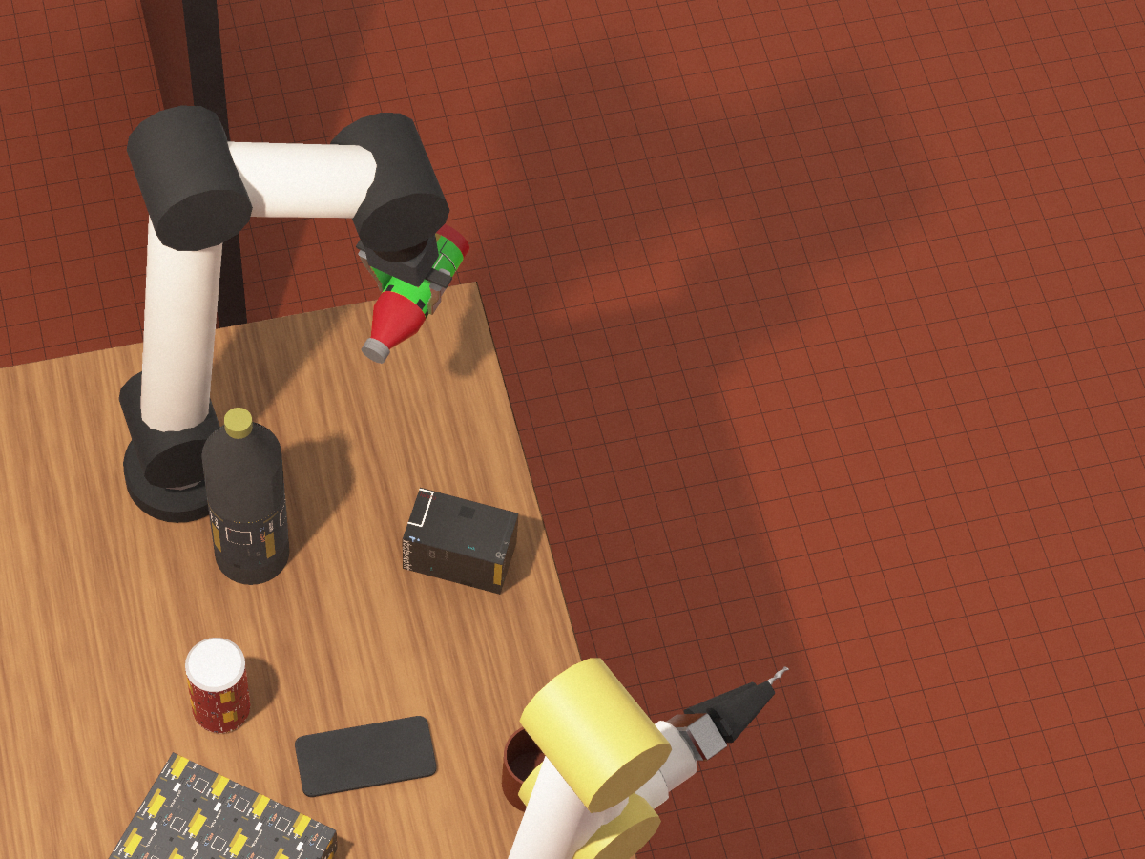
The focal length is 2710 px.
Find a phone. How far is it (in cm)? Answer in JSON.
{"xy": [364, 756], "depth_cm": 307.7}
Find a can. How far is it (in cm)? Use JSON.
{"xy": [218, 684], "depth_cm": 298.8}
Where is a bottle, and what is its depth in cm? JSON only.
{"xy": [246, 499], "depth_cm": 300.6}
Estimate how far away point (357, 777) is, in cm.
306.4
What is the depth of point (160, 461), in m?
3.099
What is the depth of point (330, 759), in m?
3.073
